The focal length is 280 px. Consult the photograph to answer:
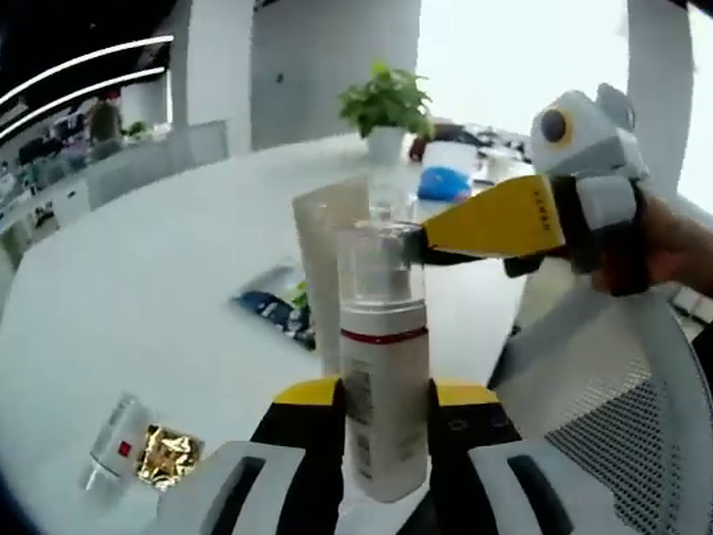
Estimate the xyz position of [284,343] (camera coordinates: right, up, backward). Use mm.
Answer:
(-77, -81, -287)

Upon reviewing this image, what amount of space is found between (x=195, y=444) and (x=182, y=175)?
99.6 cm

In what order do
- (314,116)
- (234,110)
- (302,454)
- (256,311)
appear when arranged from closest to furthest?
(302,454), (256,311), (234,110), (314,116)

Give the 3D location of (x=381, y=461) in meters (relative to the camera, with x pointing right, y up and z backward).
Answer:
(0.009, -0.080, -0.096)

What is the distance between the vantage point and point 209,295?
34.4 centimetres

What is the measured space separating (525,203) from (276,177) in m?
0.797

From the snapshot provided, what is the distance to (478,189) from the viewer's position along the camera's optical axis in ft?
2.341

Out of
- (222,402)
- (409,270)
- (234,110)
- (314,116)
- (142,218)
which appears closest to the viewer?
(409,270)

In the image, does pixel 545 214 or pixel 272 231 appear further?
pixel 272 231

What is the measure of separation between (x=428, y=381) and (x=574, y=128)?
16.4 cm

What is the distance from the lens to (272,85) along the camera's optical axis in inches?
102.49

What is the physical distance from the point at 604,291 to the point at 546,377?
0.412ft

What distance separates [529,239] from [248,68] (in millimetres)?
3016

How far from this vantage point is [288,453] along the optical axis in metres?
0.063

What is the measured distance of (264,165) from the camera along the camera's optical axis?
91.5 centimetres

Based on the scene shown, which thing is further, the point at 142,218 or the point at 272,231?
the point at 142,218

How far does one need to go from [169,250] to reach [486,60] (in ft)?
7.637

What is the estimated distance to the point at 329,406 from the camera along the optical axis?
88mm

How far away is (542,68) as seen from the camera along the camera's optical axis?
4.378 ft

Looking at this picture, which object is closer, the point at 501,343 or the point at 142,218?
the point at 501,343

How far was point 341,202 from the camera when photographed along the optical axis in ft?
0.463

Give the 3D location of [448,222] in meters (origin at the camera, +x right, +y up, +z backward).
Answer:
(0.028, 0.014, -0.082)

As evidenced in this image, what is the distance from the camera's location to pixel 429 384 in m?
0.100
